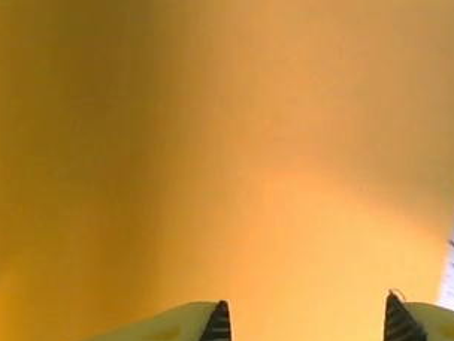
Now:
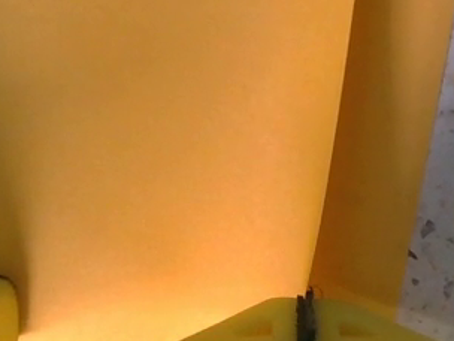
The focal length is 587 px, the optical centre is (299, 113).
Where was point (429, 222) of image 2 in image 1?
out of view
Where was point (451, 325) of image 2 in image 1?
out of view
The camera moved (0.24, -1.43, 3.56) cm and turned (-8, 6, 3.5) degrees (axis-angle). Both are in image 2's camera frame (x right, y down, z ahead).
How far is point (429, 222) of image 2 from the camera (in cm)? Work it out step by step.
Same point in image 1: out of view, so can't triangulate
Depth: about 9.2 cm
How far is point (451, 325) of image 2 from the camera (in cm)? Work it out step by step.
Same point in image 1: out of view, so can't triangulate
Depth: about 9.3 cm
